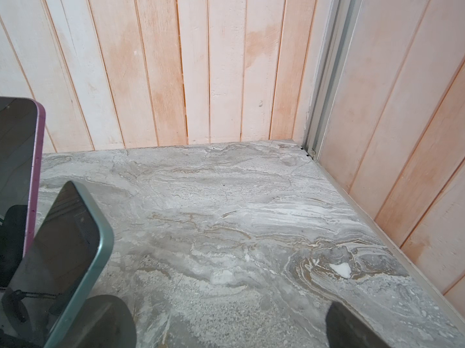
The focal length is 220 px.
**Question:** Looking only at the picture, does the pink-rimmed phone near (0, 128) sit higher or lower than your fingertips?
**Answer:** higher

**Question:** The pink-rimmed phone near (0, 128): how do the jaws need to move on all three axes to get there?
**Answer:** left: 178 millimeters, up: 50 millimeters and forward: 122 millimeters

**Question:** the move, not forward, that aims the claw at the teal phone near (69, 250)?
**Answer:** left: 83 millimeters and up: 4 millimeters

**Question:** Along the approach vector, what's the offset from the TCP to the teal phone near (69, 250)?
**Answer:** 34 millimeters

